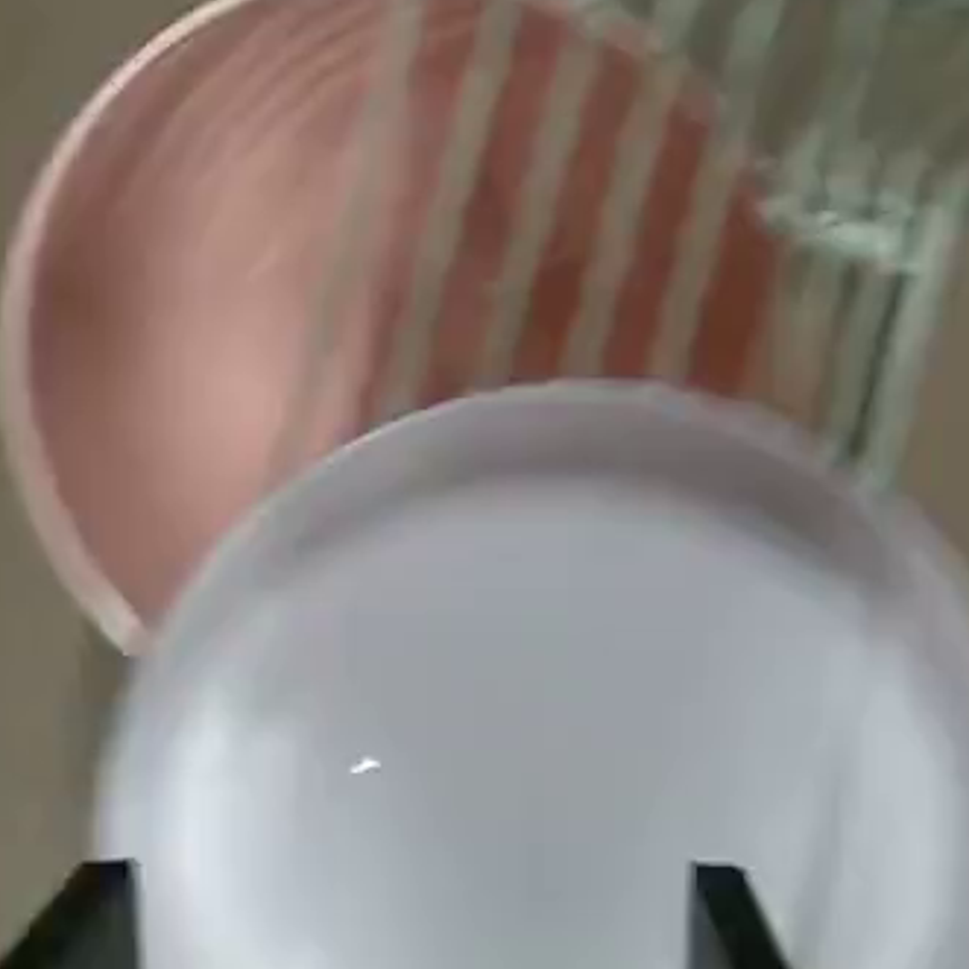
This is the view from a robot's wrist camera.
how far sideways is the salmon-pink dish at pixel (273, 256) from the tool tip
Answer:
I'd say 6 cm to the left.
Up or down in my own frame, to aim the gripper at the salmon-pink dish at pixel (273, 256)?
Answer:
Move the gripper up.
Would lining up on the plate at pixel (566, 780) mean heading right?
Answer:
yes
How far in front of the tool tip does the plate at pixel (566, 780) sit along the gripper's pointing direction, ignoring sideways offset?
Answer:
About 8 cm along the axis.
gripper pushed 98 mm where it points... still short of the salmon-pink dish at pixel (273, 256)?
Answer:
yes
